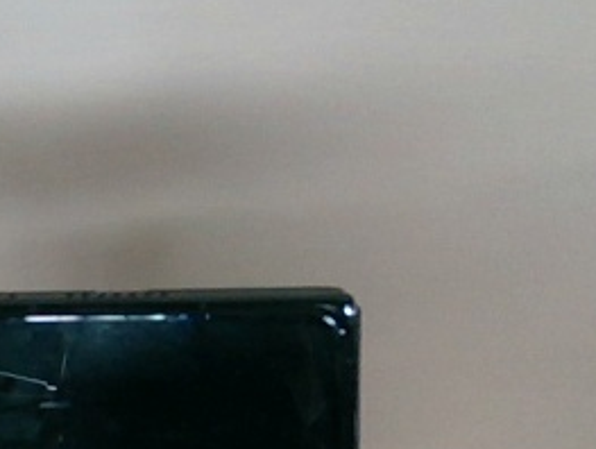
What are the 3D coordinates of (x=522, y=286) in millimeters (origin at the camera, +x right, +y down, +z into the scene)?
(77, 22, 315)

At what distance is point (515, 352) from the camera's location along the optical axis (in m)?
0.321

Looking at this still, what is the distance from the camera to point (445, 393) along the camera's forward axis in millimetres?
319

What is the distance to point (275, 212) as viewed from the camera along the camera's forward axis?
288 mm

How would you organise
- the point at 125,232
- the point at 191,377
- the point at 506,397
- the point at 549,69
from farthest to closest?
the point at 506,397 > the point at 549,69 > the point at 125,232 > the point at 191,377

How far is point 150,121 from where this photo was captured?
0.272 m

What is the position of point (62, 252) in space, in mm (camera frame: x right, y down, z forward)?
(-75, 9, 275)

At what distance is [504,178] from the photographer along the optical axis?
30.4 cm

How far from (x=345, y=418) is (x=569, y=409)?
227 mm

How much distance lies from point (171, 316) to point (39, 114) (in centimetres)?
15.8

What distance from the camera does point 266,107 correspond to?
0.279m

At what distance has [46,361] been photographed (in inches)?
4.88

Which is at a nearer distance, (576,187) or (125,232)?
(125,232)

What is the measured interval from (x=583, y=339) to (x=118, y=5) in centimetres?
19.8

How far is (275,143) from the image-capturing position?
0.283 meters

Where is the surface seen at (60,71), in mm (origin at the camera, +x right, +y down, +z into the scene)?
(-72, -46, 262)

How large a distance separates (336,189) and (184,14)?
73mm

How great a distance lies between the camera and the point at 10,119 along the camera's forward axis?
262 millimetres

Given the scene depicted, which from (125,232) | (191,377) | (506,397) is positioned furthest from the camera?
(506,397)

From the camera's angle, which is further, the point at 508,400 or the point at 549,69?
the point at 508,400

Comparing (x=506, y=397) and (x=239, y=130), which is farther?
(x=506, y=397)

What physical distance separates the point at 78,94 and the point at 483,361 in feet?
0.552

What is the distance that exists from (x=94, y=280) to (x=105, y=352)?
0.160 meters
